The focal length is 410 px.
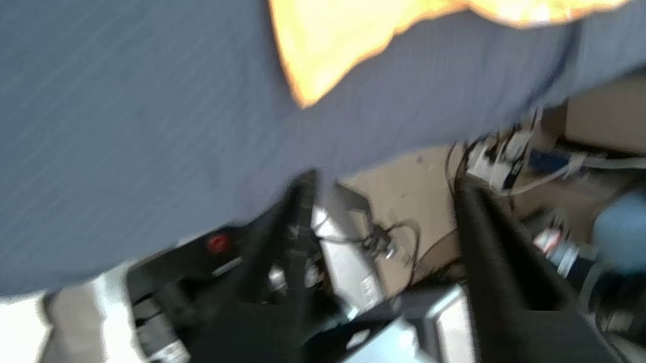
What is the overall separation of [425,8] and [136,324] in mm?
552

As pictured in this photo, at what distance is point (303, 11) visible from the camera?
0.658ft

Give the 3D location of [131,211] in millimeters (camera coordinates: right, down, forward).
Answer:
(-99, 16, 217)

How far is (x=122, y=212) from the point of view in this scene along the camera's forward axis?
0.214m

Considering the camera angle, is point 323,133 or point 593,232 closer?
point 323,133

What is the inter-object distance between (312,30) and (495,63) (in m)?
0.228

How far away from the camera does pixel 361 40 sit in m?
0.224

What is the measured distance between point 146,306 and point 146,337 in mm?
53

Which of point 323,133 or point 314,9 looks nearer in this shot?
point 314,9

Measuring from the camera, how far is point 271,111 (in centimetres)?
24.3

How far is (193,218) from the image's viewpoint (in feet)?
0.796

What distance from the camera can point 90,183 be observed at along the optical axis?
199 millimetres

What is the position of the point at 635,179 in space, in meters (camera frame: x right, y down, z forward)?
(0.923, -0.008, 1.123)

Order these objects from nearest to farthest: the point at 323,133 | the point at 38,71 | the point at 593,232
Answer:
the point at 38,71 → the point at 323,133 → the point at 593,232

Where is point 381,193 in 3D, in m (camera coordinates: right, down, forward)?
(0.152, 0.030, 1.037)

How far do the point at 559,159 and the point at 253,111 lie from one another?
130.4cm

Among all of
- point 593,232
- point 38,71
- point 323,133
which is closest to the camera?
point 38,71

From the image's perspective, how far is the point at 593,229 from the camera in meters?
1.085

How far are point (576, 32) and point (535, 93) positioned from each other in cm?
7.4

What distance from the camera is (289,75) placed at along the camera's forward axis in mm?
236

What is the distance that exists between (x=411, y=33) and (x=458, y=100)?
0.320 feet

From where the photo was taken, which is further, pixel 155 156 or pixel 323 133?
pixel 323 133

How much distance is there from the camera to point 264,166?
10.29 inches
